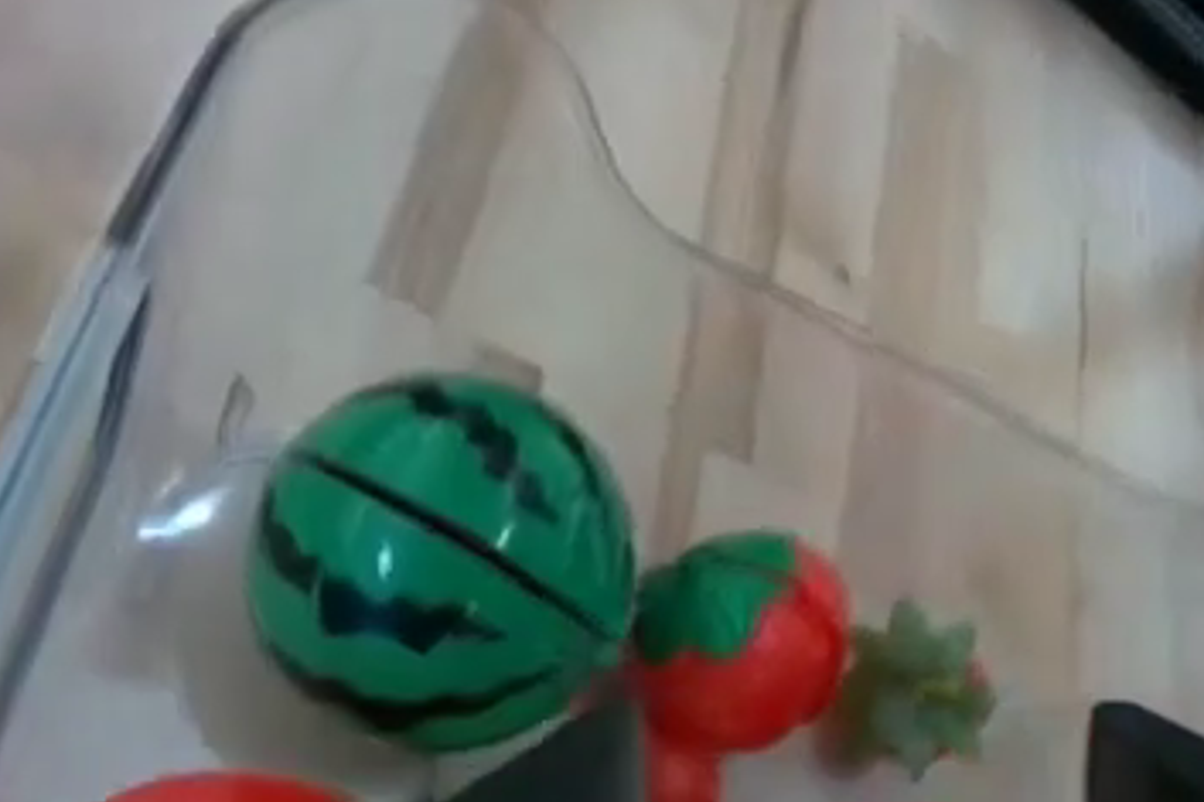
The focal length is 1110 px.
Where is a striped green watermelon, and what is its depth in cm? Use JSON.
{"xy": [438, 561], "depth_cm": 15.9}
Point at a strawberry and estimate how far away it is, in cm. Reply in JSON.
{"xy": [735, 643], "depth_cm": 20.8}
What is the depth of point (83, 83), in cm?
20.7
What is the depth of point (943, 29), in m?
0.39
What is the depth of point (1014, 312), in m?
0.36
